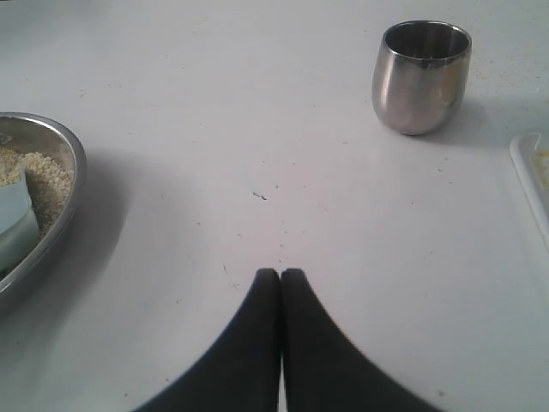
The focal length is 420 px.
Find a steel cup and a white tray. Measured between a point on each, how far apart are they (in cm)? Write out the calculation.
Steel cup: at (420, 76), depth ≈ 31.4 cm
White tray: at (527, 167), depth ≈ 32.0 cm
Gap in the image plane ≈ 10.5 cm
Depth gap = 32.0 − 31.4 = 0.6 cm
Distance = √(gap in the image plane² + depth gap²) = √(10.5² + 0.6²) = 10.5 cm
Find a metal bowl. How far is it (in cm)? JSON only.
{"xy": [76, 171], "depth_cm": 30.4}
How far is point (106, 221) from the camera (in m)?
0.320
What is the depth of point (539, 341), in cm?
23.0
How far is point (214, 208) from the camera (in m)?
0.322
